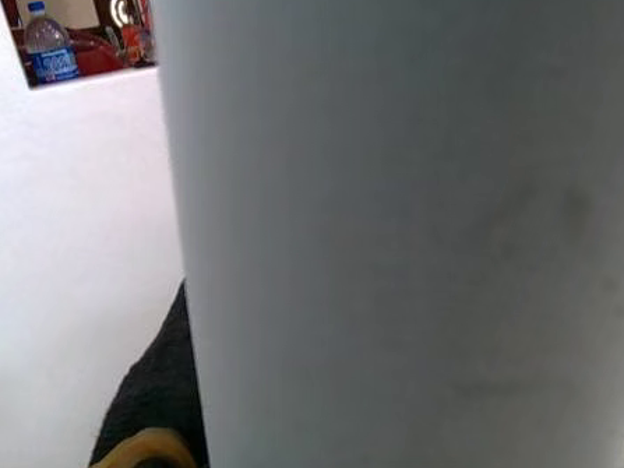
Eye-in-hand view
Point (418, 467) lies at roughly 6.2cm from the camera.
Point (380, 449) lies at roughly 6.1cm from the camera.
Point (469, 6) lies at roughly 4.3cm from the camera.
